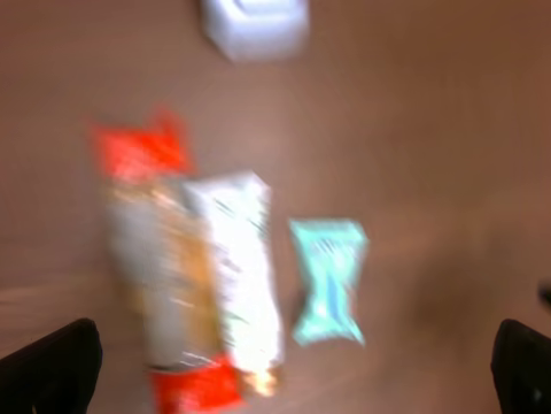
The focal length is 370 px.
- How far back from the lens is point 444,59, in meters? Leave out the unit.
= 0.47
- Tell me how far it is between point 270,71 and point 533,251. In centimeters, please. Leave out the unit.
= 42
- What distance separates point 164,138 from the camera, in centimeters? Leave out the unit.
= 38
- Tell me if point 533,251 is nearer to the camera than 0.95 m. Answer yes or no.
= Yes.
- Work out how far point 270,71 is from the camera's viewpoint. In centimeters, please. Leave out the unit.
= 42
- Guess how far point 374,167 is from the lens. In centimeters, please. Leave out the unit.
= 44
